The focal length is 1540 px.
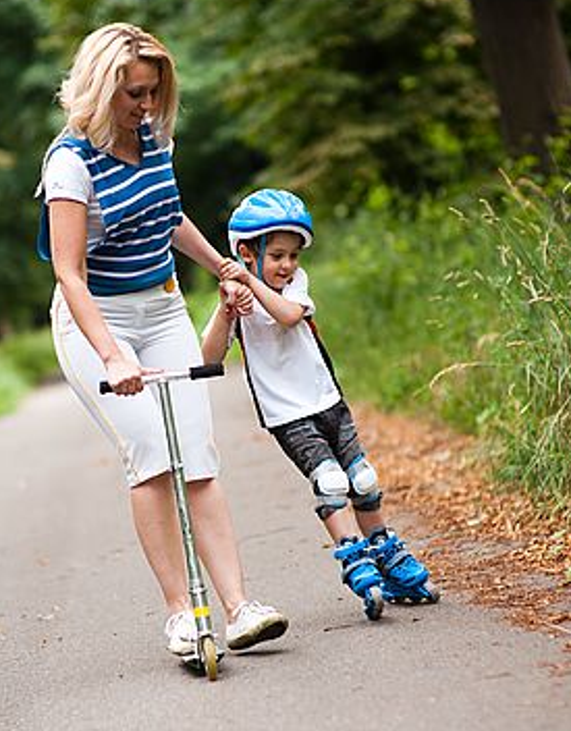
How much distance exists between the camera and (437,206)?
13641mm

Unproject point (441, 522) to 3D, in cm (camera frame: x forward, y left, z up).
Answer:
(740, -75, -75)

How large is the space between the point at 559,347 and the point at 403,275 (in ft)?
19.6

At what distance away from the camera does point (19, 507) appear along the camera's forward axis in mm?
11558

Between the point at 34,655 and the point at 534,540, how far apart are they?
2.13 meters

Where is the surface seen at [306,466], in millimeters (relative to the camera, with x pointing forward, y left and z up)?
(5601, -75, -366)

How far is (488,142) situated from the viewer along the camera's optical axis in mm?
17868

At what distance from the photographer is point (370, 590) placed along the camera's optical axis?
545 cm

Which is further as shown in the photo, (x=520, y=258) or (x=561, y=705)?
(x=520, y=258)

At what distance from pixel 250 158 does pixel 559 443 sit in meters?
30.5

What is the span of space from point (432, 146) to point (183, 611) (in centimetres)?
1330

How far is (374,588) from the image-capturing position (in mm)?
5455

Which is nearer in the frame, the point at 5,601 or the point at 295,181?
the point at 5,601

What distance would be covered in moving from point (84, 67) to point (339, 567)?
280 centimetres

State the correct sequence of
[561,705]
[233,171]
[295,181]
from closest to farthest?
1. [561,705]
2. [295,181]
3. [233,171]

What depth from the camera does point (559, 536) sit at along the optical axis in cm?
636

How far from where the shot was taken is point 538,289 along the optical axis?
7.29m

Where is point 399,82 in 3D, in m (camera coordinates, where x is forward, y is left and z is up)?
(18.07, -1.33, 3.31)

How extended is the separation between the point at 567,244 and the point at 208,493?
8.51 feet

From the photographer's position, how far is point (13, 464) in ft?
49.9

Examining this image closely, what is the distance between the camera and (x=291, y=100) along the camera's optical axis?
18.2 m

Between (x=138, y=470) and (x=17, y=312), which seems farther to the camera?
(x=17, y=312)

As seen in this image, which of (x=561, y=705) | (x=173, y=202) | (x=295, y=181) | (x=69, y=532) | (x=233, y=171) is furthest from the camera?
(x=233, y=171)
